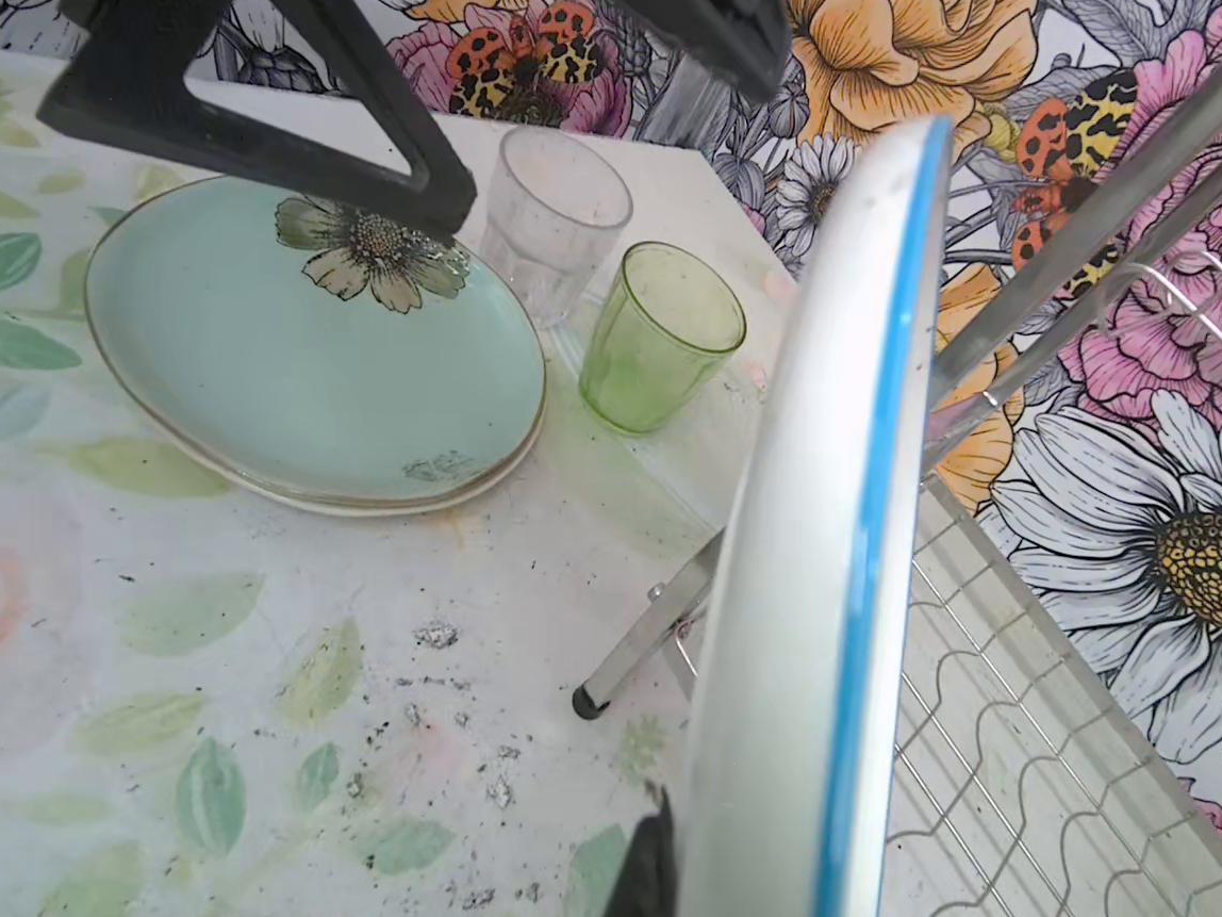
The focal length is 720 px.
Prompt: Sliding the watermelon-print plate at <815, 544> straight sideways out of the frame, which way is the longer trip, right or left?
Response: left

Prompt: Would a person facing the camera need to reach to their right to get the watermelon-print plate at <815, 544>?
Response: no

